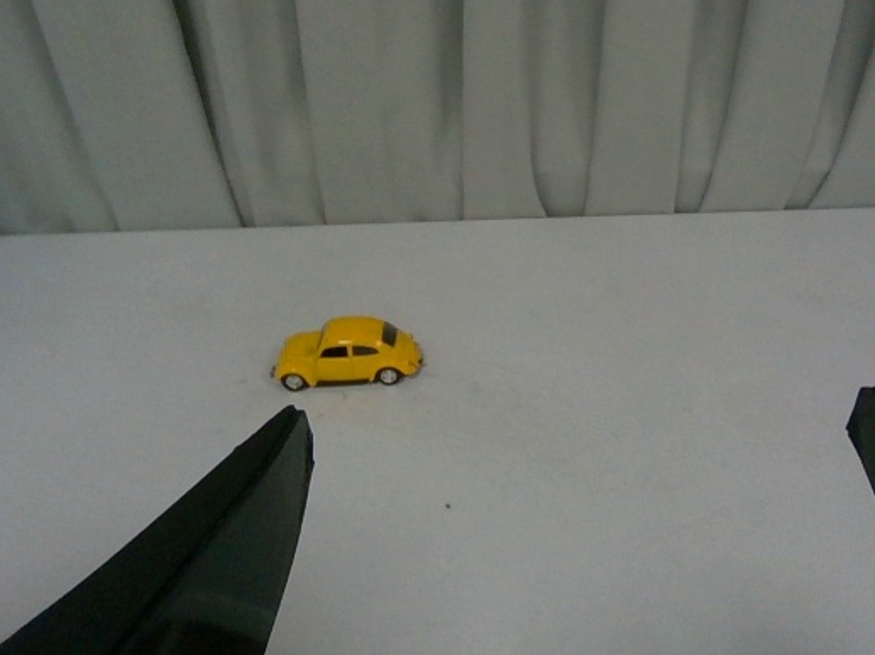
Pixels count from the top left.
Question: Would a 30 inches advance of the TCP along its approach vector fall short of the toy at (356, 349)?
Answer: No

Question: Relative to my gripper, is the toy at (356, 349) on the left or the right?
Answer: My answer: left.

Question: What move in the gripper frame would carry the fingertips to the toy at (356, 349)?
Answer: It's 4.2 inches left, 8.4 inches down and 11.5 inches forward.

